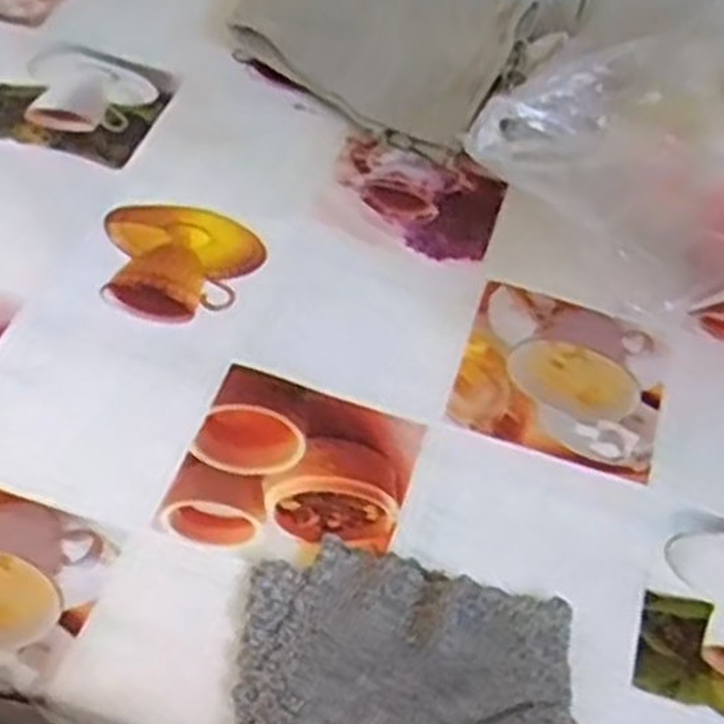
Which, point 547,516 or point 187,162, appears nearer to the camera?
point 547,516

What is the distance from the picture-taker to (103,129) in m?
0.59

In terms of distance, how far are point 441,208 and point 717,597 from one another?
0.26 metres

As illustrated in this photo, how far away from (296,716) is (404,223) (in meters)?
0.29

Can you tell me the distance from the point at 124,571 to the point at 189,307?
0.15 metres

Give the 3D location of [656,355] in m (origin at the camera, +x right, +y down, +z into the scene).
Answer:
(0.149, -0.003, 0.518)

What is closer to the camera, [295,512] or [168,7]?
[295,512]

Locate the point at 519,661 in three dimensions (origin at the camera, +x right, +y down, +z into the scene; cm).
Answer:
(6.2, 11.7, 38.8)

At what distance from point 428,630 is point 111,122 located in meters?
0.36

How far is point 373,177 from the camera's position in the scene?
585 millimetres

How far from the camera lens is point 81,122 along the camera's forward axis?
587mm

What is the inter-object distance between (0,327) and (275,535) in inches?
6.98

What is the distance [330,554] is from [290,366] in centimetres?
11.2

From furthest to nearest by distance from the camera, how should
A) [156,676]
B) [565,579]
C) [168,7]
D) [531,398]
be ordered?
[168,7], [531,398], [565,579], [156,676]

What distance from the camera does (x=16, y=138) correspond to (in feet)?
1.87

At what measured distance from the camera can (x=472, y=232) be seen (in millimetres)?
562

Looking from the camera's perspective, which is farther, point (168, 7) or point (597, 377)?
point (168, 7)

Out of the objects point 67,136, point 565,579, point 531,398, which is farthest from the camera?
point 67,136

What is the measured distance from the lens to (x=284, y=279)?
524 millimetres

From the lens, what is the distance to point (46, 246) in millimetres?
516

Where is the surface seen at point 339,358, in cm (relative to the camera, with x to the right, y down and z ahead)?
(-1.1, -0.1, 49.7)

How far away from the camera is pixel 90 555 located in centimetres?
41.1

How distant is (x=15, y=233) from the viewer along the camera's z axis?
519 millimetres
